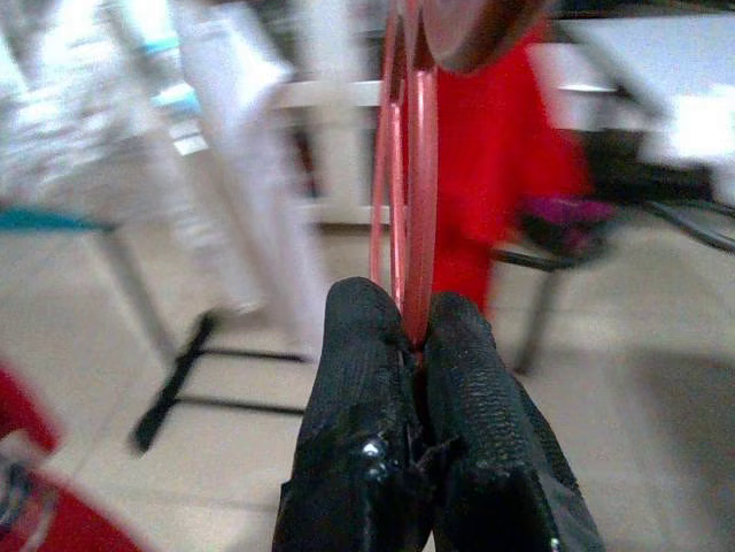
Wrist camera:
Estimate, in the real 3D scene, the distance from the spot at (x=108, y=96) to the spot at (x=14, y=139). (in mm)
136

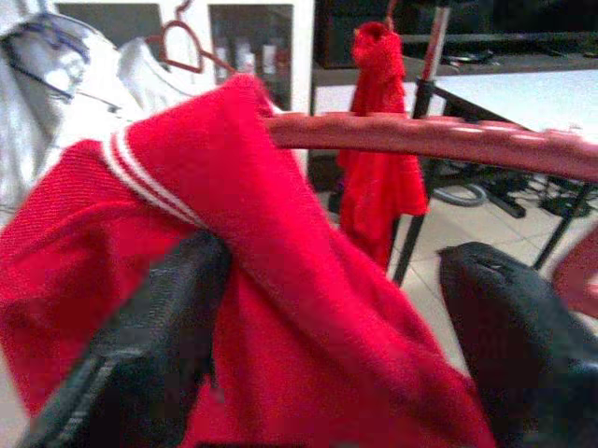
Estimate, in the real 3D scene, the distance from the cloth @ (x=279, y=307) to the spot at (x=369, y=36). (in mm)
625

